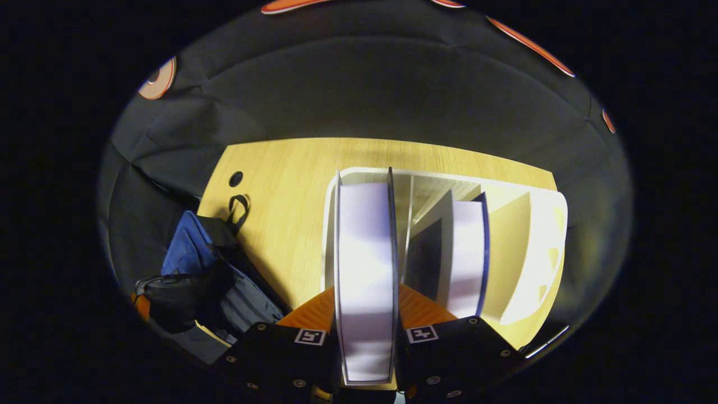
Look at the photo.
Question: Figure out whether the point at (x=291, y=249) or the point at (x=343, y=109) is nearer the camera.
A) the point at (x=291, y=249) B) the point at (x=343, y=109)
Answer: B

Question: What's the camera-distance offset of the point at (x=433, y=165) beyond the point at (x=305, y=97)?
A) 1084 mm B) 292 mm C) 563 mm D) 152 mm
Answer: D

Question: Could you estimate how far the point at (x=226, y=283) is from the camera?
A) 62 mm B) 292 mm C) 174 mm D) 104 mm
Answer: B

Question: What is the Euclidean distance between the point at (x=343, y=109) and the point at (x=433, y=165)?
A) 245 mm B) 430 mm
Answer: A

